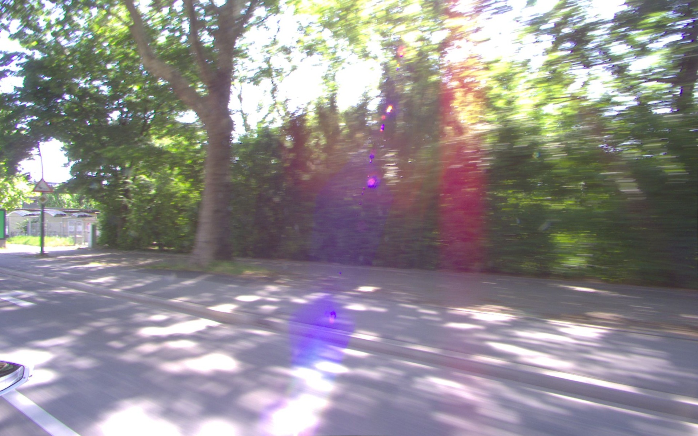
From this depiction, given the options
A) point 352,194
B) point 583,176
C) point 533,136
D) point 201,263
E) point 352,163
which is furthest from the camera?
point 352,163

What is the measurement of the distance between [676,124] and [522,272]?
4.50 meters

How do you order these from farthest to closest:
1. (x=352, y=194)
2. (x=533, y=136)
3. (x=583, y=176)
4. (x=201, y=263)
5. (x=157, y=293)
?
(x=352, y=194), (x=201, y=263), (x=533, y=136), (x=583, y=176), (x=157, y=293)

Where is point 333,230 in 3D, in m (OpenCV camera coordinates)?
(-0.57, 0.20, 12.36)

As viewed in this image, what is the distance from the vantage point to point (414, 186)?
10.7 meters

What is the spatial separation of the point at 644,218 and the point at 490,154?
362cm

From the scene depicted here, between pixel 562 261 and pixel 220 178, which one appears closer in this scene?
pixel 562 261

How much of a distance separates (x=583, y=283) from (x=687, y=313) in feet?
7.79

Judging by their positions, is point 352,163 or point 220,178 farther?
point 352,163

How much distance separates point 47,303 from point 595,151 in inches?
467

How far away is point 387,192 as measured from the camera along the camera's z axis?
11029mm

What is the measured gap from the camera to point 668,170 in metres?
7.37

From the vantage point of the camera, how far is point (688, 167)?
286 inches

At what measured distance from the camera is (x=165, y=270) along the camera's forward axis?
10485 mm

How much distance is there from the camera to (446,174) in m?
9.71

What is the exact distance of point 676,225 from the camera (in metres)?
7.34

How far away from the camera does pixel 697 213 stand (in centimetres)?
734

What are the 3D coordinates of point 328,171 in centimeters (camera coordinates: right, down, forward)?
(-71, -177, 1225)

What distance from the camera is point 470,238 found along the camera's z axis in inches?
390

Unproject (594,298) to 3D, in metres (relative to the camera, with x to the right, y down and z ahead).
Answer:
(4.77, 1.38, 6.94)

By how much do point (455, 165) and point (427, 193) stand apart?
3.52ft

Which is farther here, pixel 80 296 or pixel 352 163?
pixel 352 163

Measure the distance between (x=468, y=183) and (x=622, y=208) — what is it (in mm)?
3384
